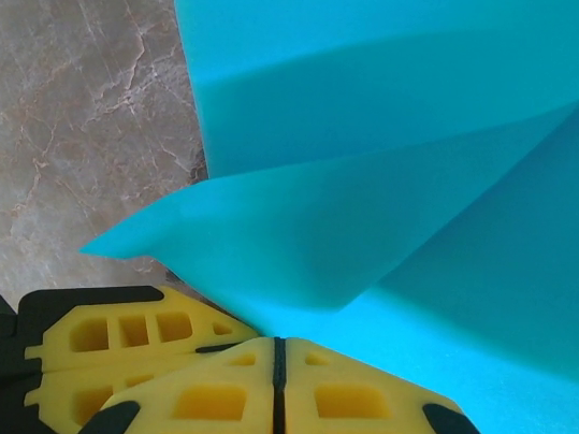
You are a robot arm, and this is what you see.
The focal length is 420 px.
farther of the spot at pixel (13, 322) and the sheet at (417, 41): spot at pixel (13, 322)
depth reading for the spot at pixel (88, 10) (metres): 0.13
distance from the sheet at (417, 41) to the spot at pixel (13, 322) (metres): 0.12
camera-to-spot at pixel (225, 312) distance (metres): 0.14
